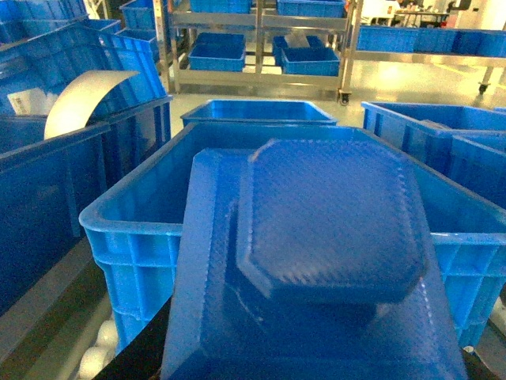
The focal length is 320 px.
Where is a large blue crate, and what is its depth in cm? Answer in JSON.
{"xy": [283, 112], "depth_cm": 101.6}
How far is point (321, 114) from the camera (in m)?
0.761
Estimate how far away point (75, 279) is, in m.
0.379
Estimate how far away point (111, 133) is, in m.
0.596
